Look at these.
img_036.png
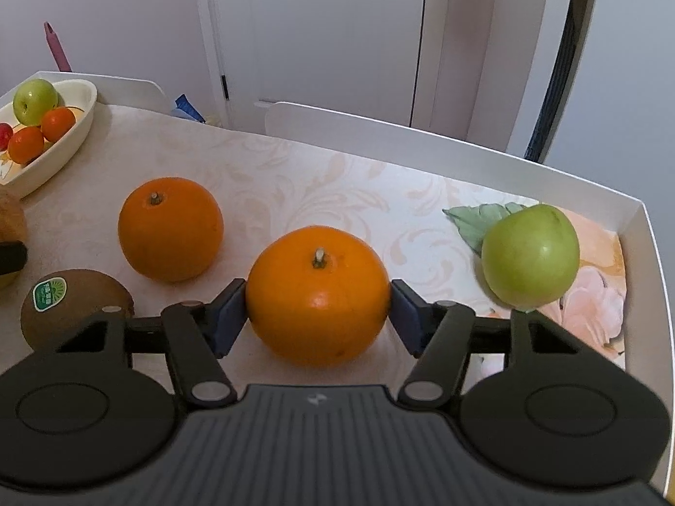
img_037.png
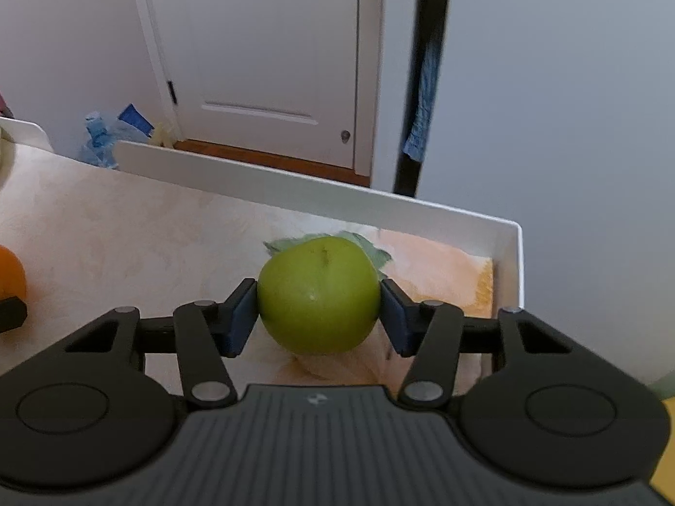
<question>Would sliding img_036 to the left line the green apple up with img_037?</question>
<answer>yes</answer>
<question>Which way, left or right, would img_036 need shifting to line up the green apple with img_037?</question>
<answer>left</answer>
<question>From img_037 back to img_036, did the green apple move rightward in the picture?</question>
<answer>yes</answer>
